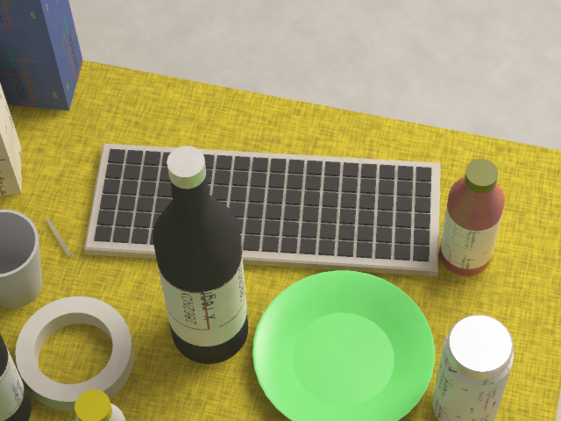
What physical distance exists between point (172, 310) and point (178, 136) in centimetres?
27.1

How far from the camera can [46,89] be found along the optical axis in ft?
4.693

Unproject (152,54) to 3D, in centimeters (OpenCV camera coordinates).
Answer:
(-22.8, -27.8, 238.4)

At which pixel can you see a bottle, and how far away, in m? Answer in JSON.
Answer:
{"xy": [200, 265], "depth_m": 1.137}

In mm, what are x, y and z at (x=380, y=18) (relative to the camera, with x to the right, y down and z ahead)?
(182, -346, 2417)

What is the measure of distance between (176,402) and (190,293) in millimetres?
154

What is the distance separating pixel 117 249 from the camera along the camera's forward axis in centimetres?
135.3

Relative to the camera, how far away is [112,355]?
1.280 metres

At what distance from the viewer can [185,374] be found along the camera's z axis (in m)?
1.295

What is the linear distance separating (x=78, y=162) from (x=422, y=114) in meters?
1.001

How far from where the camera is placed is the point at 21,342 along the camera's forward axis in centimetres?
128.9

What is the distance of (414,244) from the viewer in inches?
53.10

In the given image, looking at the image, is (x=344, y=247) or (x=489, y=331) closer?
(x=489, y=331)

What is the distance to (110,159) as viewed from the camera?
1406 mm

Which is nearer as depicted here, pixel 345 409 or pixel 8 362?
pixel 8 362

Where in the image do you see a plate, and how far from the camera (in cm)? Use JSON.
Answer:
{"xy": [344, 349], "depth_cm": 130.1}

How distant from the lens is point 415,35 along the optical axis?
2396mm

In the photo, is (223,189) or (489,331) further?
(223,189)

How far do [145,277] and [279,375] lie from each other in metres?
0.177
